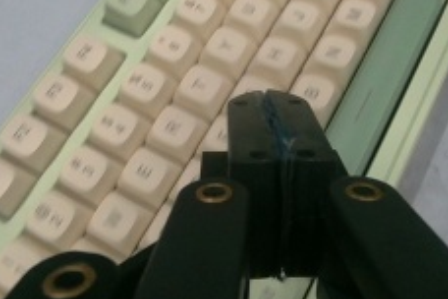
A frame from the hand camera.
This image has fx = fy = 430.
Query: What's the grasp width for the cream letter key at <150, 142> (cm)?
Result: 1.6
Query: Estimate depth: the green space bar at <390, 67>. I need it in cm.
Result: 15.2
